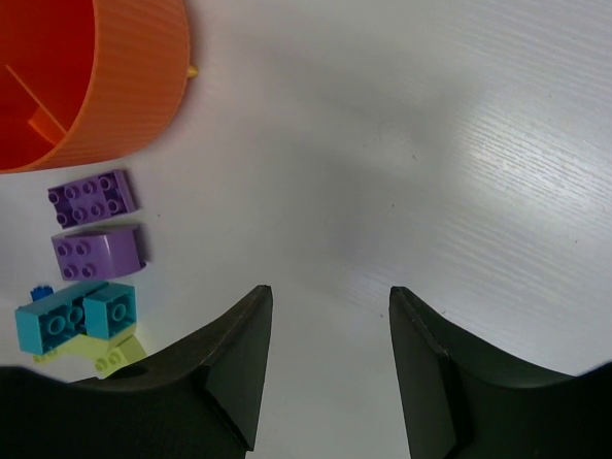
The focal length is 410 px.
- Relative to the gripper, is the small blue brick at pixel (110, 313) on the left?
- Yes.
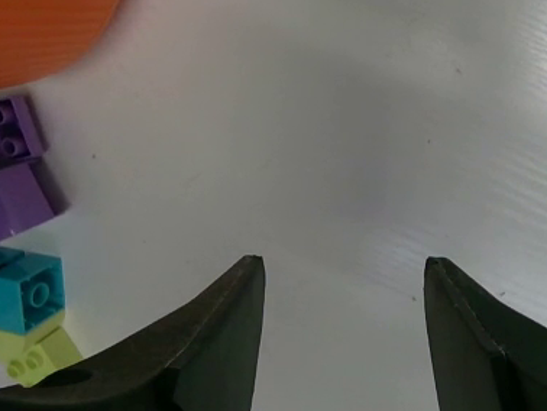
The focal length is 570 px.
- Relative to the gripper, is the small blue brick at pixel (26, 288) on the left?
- Yes.
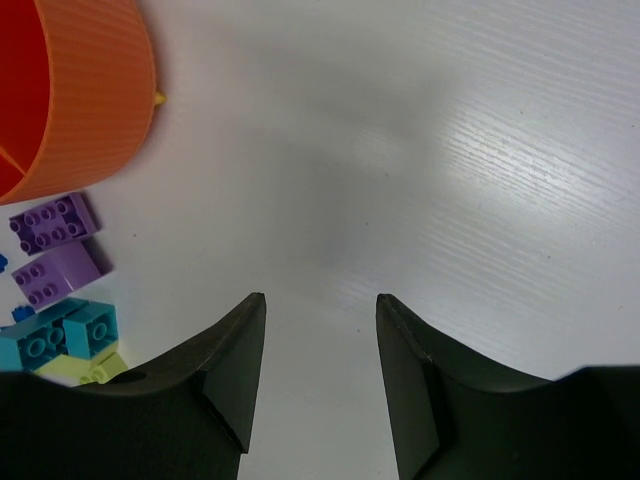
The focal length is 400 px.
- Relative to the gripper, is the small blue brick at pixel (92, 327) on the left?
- Yes.
